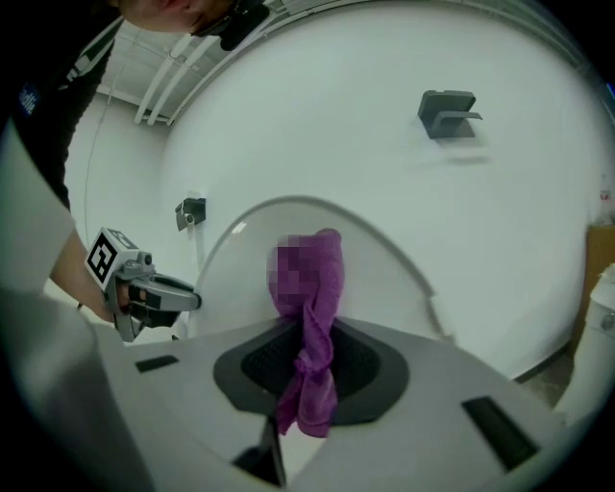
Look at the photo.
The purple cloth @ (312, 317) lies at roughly 8.6 cm from the camera.
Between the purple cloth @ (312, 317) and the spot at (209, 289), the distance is 17.8 cm.
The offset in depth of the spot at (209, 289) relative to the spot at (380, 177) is -16.6 cm.
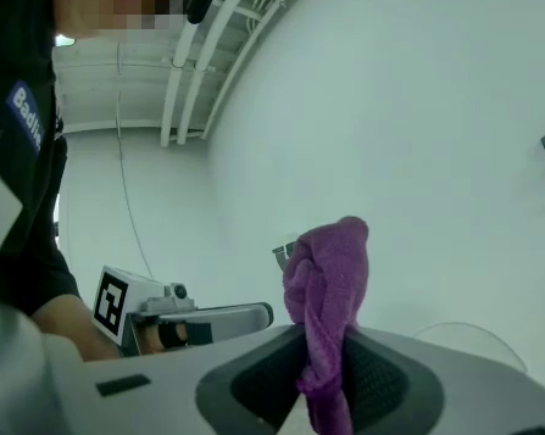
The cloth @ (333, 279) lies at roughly 8.9 cm from the camera.
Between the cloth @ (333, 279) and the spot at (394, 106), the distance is 67.0 cm.
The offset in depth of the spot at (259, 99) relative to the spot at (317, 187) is 36.4 cm.
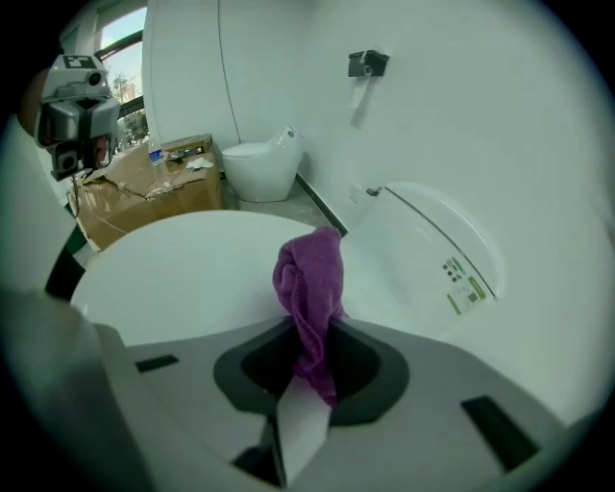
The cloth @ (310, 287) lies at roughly 9.6 cm from the camera.
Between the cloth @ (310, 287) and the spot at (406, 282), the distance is 32.8 cm.
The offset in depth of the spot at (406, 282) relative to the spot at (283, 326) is 22.7 cm.
